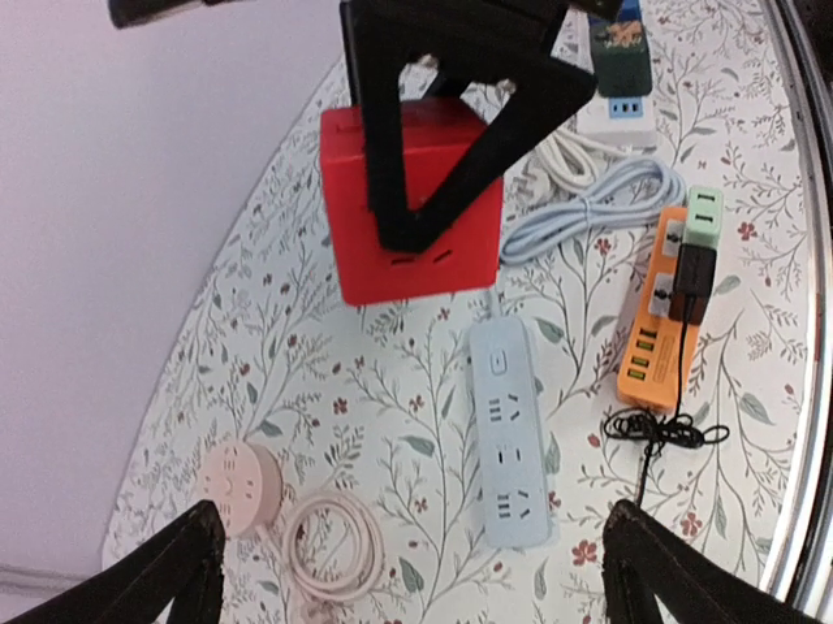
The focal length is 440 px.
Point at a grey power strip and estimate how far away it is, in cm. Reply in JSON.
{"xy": [516, 507], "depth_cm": 27.4}
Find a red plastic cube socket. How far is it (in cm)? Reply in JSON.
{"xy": [440, 129], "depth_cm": 13.0}
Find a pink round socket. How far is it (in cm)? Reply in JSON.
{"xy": [241, 480], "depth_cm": 38.4}
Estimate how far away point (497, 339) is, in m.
0.334
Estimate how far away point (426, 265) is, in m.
0.152
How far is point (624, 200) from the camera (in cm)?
34.1
